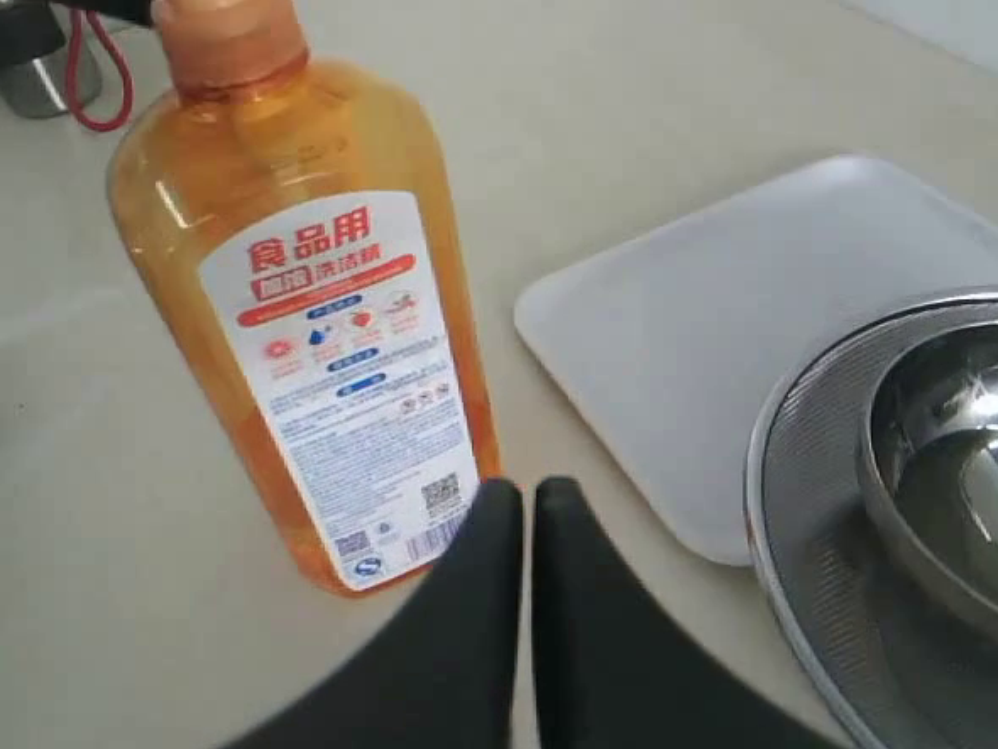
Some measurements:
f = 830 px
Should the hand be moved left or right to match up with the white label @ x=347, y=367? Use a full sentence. To grasp the white label @ x=347, y=367, the jaws have to slide left.
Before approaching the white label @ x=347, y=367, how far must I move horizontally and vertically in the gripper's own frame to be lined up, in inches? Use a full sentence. The in-plane displacement from the gripper axis to the white label @ x=347, y=367 amounts to 2.3 inches to the left and 1.4 inches down.
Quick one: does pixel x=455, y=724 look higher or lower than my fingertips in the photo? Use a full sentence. In the photo, pixel x=455, y=724 appears lower than the fingertips.
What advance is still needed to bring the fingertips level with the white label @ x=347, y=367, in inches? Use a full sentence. In the pointing direction, the distance still to close between the jaws and the white label @ x=347, y=367 is 5.4 inches.
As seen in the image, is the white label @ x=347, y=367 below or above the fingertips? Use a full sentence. The white label @ x=347, y=367 appears above the fingertips in the image.
